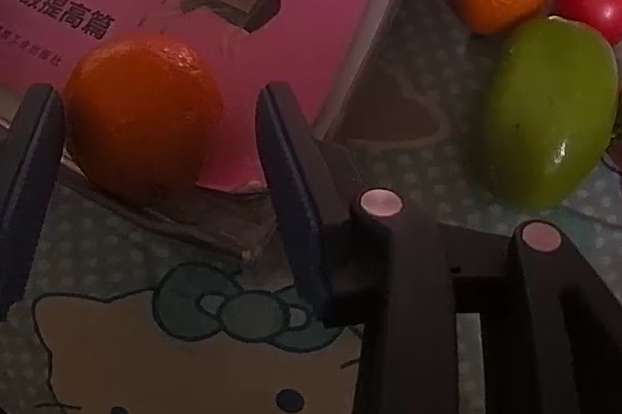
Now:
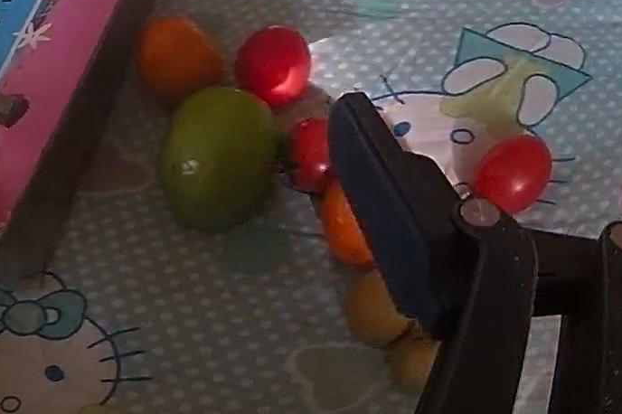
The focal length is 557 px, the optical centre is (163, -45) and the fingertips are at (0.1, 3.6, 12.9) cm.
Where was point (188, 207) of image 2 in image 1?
[529, 178]
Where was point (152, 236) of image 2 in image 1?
[445, 212]
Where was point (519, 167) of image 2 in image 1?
out of view
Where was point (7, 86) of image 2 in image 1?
out of view
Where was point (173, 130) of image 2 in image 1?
[505, 69]
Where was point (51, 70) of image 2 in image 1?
out of view
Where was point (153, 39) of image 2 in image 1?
out of view
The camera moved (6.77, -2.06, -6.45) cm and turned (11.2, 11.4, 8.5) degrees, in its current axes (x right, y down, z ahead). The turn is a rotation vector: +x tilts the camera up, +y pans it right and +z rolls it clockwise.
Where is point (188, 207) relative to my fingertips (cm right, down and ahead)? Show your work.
In image 1: (529, 178)
Lens distortion: too large to triangulate
Estimated depth ≈ 17.7 cm
Right of the camera ≈ 0.8 cm
Down from the camera ≈ 8.7 cm
From the fingertips = (right, down, depth) - fingertips = (0.8, 8.7, 17.7) - (0.1, 3.6, 12.9) = (0.7, 5.1, 4.8) cm
Between the fingers? no
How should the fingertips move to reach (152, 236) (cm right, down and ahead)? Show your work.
In image 1: (445, 212)
Lens distortion: too large to triangulate
Estimated depth ≈ 18.8 cm
Right of the camera ≈ -0.4 cm
Down from the camera ≈ 10.4 cm
From the fingertips = (right, down, depth) - fingertips = (-0.4, 10.4, 18.8) - (0.1, 3.6, 12.9) = (-0.5, 6.8, 5.9) cm
Between the fingers? no
